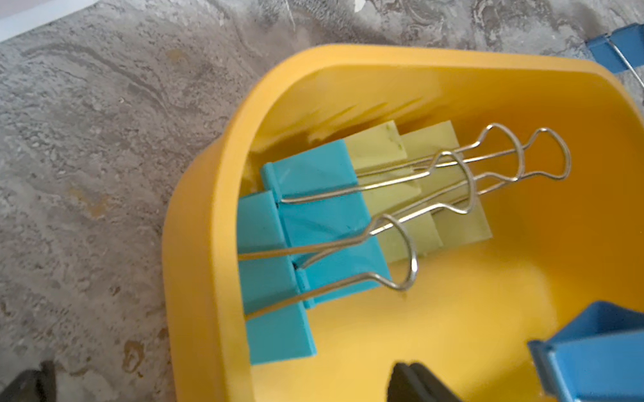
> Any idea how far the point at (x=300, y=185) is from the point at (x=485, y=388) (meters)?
0.137
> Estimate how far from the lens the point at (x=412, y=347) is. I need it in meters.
0.205
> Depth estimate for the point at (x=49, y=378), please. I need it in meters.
0.087
